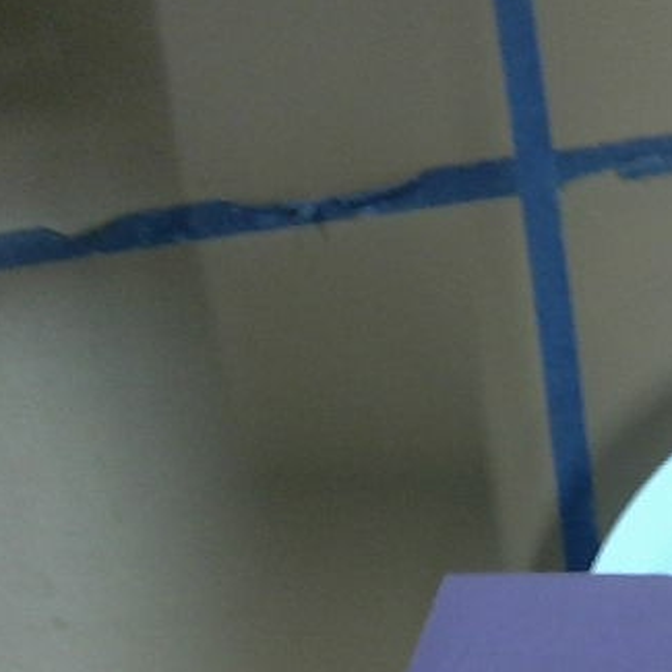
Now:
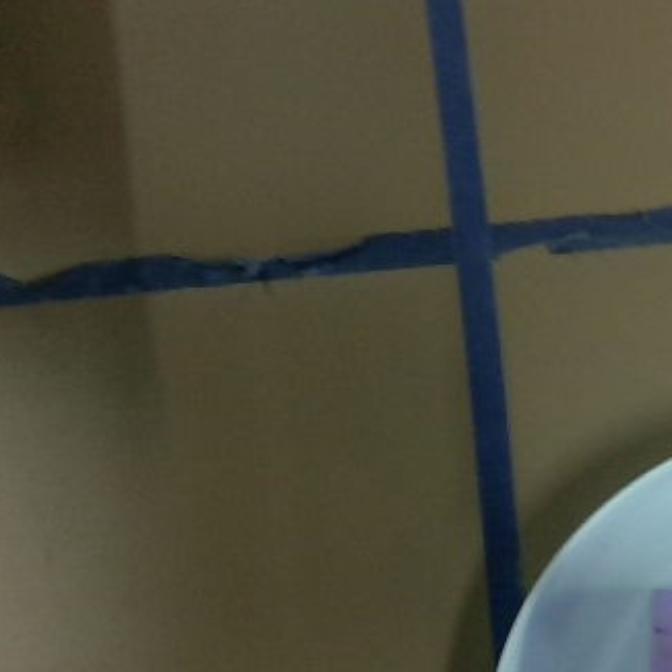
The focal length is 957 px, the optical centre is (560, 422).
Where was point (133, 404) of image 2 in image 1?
[192, 356]
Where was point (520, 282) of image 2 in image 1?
[587, 211]
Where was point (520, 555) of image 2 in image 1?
[593, 494]
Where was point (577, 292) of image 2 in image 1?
[649, 219]
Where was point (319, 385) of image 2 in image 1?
[382, 329]
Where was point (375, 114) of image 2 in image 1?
[425, 36]
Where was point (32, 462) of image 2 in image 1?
[94, 419]
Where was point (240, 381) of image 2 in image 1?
[301, 328]
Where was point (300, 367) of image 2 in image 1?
[362, 311]
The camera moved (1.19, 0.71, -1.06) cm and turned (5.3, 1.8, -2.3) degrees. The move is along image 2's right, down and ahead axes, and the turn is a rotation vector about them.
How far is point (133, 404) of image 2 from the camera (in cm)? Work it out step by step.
In image 1: (192, 356)
Lens distortion: small
Without the rotation = (192, 356) rotated by (-5.3, -1.8, 2.3) degrees = (159, 429)
Disparity in x = 159 - 133 = 26 px
Pixels from centre = 159 - 560 = -401 px
Depth = (focal length * move right - pixels from centre * move ahead) / disparity = (957 * 1.19 - (-401) * (-1.06)) / 26 = (1138.83 - 425.06) / 26 = 713.77 / 26 = 27.5 cm
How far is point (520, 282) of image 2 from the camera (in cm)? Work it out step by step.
In image 1: (587, 211)
Lens distortion: small
Without the rotation = (587, 211) rotated by (-5.3, -1.8, 2.3) degrees = (563, 303)
Disparity in x = 563 - 520 = 43 px
Pixels from centre = 563 - 560 = 3 px
Depth = (focal length * move right - pixels from centre * move ahead) / disparity = (957 * 1.19 - 3 * (-1.06)) / 43 = (1138.83 - (-3.18)) / 43 = 1142.01 / 43 = 26.6 cm
